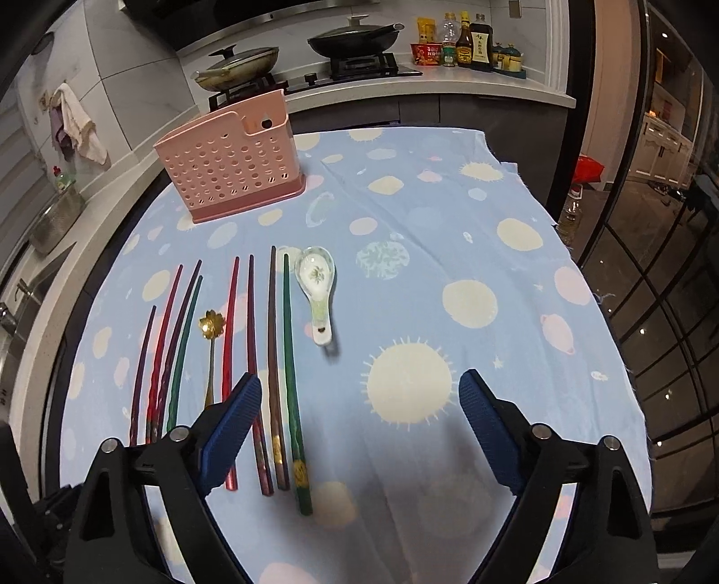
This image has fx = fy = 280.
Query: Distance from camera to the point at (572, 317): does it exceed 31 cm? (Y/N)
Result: N
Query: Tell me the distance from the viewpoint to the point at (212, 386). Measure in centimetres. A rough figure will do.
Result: 21 cm
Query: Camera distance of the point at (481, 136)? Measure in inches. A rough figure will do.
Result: 16 in
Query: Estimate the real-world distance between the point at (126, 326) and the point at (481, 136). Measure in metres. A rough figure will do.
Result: 0.64 m
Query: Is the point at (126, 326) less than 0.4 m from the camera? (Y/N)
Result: Y
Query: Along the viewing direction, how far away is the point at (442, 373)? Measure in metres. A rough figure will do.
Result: 0.19 m
